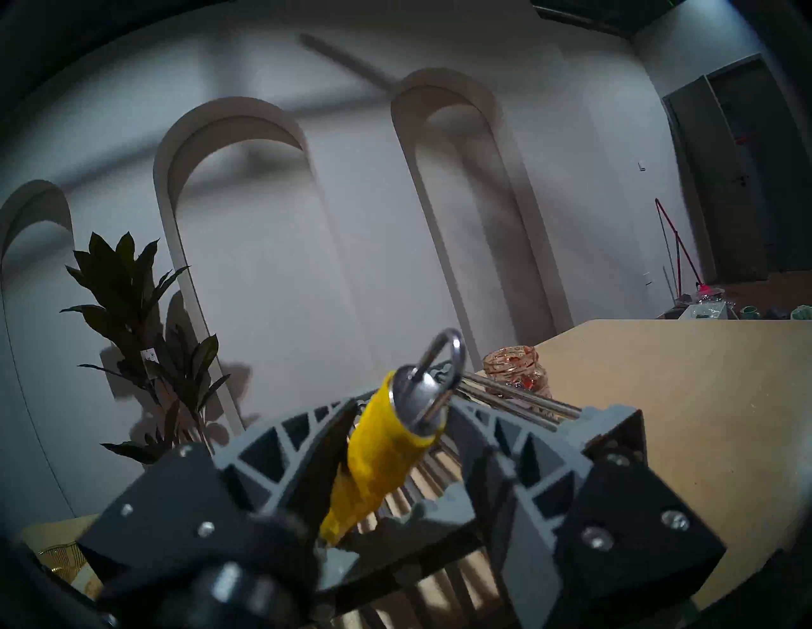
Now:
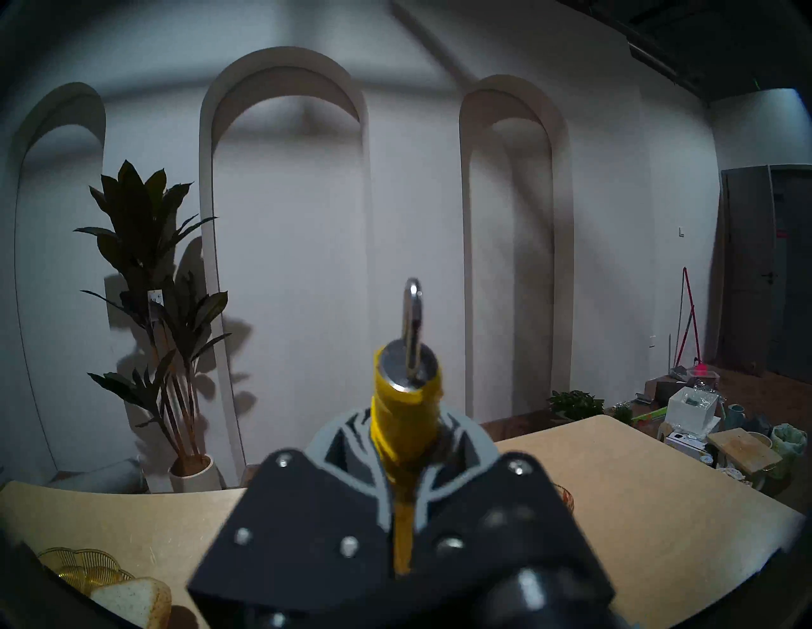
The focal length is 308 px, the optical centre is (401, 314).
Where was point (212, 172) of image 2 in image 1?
[177, 230]
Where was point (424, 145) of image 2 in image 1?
[367, 152]
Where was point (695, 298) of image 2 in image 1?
[676, 225]
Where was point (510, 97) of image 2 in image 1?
[436, 89]
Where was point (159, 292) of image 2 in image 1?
[152, 350]
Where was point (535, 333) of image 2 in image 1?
[528, 301]
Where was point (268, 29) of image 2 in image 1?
[197, 89]
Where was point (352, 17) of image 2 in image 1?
[270, 58]
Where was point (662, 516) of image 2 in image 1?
[669, 372]
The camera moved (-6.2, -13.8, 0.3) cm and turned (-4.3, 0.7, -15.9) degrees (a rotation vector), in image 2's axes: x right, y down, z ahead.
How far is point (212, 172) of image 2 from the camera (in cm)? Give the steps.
Same point in image 1: (177, 230)
Lens distortion: too large to triangulate
Depth ≈ 142.7 cm
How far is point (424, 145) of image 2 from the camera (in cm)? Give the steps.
Same point in image 1: (367, 152)
Lens distortion: small
Without the rotation = (367, 152) rotated by (4.3, -0.7, 15.9) degrees = (413, 118)
Parallax in y = 118 − 145 = -27 px
Pixels from centre = 118 − 314 = -196 px
Depth = (focal length × move down − pixels from centre × move ahead) / parallax = (308 × (-13.8) − (-196) × 0.3) / (-27) = (-4250.4 − (-58.8)) / (-27) = -4191.6 / (-27) = 155.2 cm
